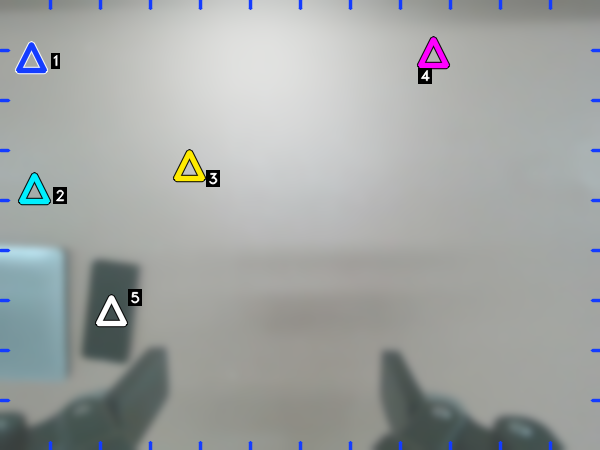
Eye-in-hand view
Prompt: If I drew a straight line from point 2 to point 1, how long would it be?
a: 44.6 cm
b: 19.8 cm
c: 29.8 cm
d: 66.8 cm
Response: b: 19.8 cm

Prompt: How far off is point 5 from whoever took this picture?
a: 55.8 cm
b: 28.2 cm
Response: a: 55.8 cm

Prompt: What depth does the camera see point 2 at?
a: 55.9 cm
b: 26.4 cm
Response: a: 55.9 cm

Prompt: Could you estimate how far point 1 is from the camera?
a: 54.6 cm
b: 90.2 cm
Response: a: 54.6 cm

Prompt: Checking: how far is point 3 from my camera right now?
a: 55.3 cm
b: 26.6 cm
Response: a: 55.3 cm

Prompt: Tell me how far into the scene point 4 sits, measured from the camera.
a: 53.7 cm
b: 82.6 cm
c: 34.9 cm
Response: a: 53.7 cm

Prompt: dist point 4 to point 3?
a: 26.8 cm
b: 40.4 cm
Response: b: 40.4 cm

